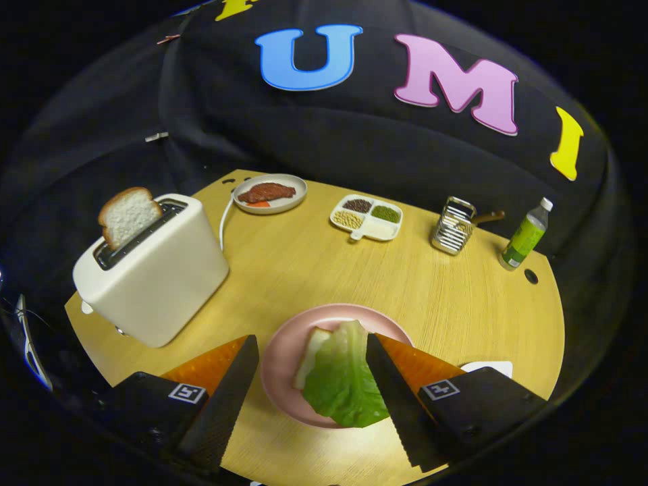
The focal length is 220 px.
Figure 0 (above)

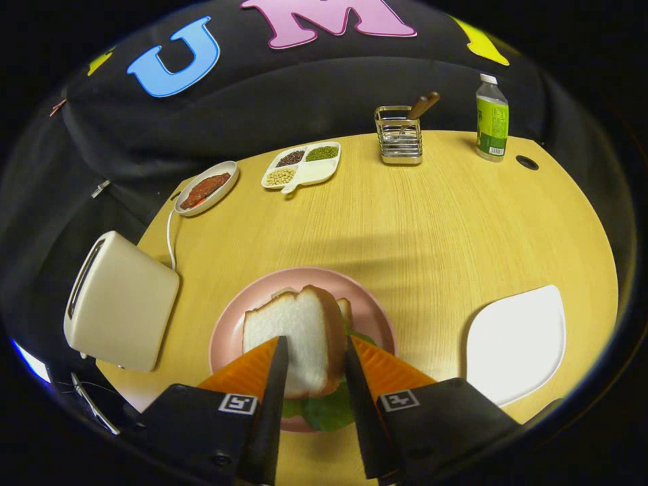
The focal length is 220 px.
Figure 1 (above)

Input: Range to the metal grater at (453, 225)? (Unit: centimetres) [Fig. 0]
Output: 42.2 cm
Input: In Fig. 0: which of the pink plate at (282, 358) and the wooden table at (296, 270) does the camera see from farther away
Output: the wooden table
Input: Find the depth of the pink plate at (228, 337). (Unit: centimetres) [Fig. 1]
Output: 21.8 cm
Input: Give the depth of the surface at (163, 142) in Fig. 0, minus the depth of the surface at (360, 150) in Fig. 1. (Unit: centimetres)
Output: 26.9 cm
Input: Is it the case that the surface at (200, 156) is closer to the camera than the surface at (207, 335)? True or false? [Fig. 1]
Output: false
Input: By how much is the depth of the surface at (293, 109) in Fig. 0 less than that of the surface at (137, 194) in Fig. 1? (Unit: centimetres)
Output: 18.8 cm
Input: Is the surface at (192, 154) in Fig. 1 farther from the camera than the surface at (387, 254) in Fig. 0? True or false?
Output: true
